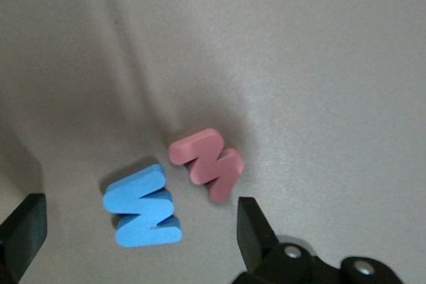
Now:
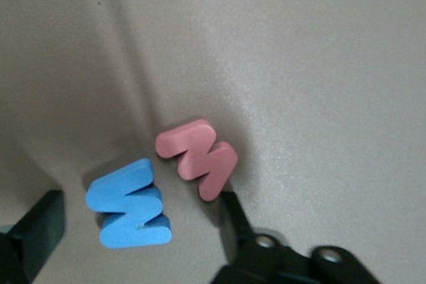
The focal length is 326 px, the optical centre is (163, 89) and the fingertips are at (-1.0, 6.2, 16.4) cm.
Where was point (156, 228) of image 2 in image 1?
[167, 229]
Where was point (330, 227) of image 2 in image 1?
[328, 227]
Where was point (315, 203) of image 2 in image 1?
[314, 206]
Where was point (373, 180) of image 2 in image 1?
[369, 184]
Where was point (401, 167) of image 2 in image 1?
[394, 173]
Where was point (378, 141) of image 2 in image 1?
[373, 148]
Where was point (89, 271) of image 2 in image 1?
[105, 268]
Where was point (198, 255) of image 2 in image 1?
[206, 254]
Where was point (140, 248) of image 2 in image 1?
[152, 247]
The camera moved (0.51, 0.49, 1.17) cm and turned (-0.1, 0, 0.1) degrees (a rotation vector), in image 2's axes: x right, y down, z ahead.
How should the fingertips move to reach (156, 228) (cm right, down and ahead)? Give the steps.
Match in image 1: (167, 229)
Lens distortion: small
With the camera's turn undone = (167, 229) rotated by (0.1, 0, -0.1) degrees = (167, 228)
Shift in x = 167 − 156 = 11 px
Pixels from centre = 167 − 163 = 4 px
Depth = (focal length × move right − pixels from centre × move ahead) ÷ shift = (326 × 0.51 − 4 × 1.17) ÷ 11 = (166.26 − 4.68) ÷ 11 = 161.58 ÷ 11 = 14.7 cm
Right of the camera = (x − centre x) × depth ÷ focal length = (156 − 163) × 14.7 ÷ 326 = -0.3 cm
Down from the camera = (y − centre y) × depth ÷ focal length = (228 − 89) × 14.7 ÷ 326 = 6.3 cm
From the fingertips = (right, down, depth) − fingertips = (-0.3, 6.3, 14.7) − (-1.0, 6.2, 16.4) = (0.7, 0.1, -1.7) cm
Would closing now pinch that exact spot? yes
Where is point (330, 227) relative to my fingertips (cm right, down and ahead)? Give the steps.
Match in image 1: (328, 227)
Lens distortion: small
With the camera's turn undone = (328, 227) rotated by (0.1, 0, -0.1) degrees = (328, 226)
Shift in x = 328 − 330 = -2 px, too small to triangulate
Estimated depth ≈ 15.3 cm
Right of the camera = (x − centre x) × depth ÷ focal length = (330 − 163) × 15.3 ÷ 326 = 7.8 cm
Down from the camera = (y − centre y) × depth ÷ focal length = (227 − 89) × 15.3 ÷ 326 = 6.5 cm
From the fingertips = (right, down, depth) − fingertips = (7.8, 6.5, 15.3) − (-1.0, 6.2, 16.4) = (8.8, 0.3, -1.1) cm
Would closing now pinch that exact spot? no
